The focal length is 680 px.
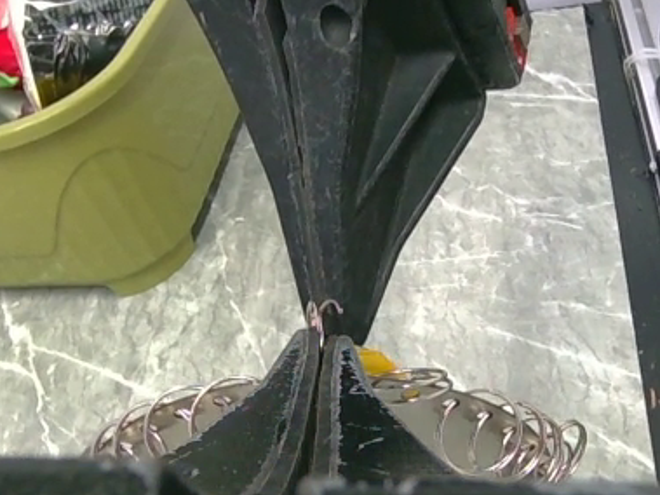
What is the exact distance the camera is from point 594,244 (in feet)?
1.457

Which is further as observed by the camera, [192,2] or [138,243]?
[138,243]

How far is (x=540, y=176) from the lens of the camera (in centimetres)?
49.7

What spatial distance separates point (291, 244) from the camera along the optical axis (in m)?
0.166

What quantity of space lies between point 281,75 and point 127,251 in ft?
1.143

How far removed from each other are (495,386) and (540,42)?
1.175ft

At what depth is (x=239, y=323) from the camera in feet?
1.542

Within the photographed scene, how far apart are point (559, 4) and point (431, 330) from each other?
0.443m

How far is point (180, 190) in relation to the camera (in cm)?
49.1

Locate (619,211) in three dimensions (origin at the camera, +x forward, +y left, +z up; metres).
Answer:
(0.462, -0.199, 0.025)

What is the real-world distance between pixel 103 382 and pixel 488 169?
1.037 ft

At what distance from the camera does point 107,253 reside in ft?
1.544

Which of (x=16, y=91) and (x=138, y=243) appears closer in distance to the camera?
(x=138, y=243)

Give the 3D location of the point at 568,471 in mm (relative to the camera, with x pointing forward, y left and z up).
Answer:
(344, -123, -116)

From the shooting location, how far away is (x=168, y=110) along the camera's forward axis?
46.4cm

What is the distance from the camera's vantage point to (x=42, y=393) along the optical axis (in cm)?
46.9

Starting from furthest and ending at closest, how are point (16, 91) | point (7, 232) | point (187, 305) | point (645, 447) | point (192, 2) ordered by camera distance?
point (16, 91) > point (187, 305) > point (7, 232) > point (645, 447) > point (192, 2)

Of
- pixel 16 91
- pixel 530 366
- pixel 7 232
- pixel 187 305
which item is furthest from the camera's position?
pixel 16 91

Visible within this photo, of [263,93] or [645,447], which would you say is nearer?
[263,93]

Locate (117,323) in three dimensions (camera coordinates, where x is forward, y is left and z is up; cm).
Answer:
(49.8, 15.4, -5.5)

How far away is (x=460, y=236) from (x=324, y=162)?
336 millimetres

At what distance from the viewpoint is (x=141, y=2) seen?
48.1 cm

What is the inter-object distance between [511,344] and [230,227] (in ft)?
0.790
